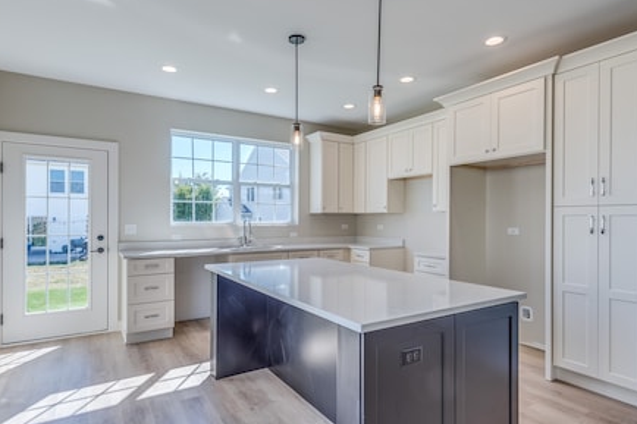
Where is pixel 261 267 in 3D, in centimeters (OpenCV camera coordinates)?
(-42, 41, 283)

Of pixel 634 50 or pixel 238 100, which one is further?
pixel 238 100

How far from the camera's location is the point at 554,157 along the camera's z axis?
3026 millimetres

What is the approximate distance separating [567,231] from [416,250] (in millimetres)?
2134

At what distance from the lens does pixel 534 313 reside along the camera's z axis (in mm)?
3695

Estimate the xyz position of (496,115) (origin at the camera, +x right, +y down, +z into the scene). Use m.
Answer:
(1.53, -0.83, 3.36)

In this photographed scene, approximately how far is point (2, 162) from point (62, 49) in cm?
130

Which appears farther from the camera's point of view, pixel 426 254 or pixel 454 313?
pixel 426 254

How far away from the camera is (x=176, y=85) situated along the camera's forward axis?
13.4 ft

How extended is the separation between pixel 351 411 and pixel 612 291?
88.9 inches

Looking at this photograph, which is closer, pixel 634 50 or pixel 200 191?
pixel 634 50

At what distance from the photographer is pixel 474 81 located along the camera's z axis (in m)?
3.92

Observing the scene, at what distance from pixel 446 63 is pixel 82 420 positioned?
3.85m

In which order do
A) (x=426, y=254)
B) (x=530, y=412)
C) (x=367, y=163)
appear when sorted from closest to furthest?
(x=530, y=412), (x=426, y=254), (x=367, y=163)

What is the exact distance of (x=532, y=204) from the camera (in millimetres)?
3706

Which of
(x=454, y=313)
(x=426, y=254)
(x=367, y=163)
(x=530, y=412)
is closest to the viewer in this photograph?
(x=454, y=313)

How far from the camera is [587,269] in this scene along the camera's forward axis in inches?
111

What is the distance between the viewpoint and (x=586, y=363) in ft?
9.19

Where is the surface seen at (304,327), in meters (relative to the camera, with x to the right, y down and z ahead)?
(-0.09, 0.78, 2.57)

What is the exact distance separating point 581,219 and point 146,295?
3865mm

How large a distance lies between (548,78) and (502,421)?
2.51 m

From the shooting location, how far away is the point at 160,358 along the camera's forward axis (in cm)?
342

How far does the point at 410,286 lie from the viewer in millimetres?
2118
